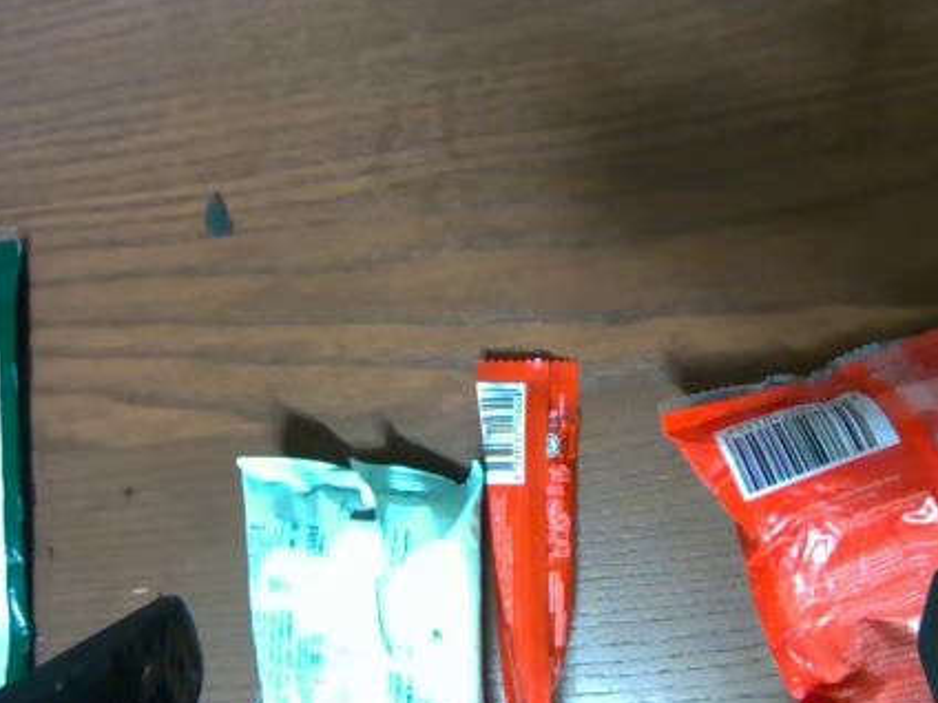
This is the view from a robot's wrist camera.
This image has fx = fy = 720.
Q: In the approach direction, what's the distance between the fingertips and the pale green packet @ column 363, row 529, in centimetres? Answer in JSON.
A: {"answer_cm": 10.8}
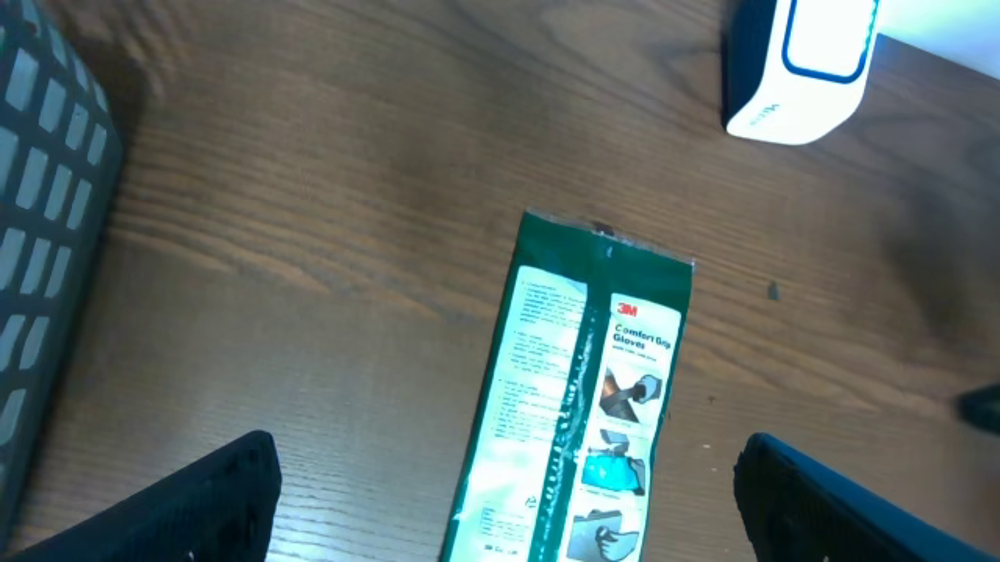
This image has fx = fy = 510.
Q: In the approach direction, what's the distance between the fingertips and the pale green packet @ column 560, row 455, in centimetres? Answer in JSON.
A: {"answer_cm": 18.7}
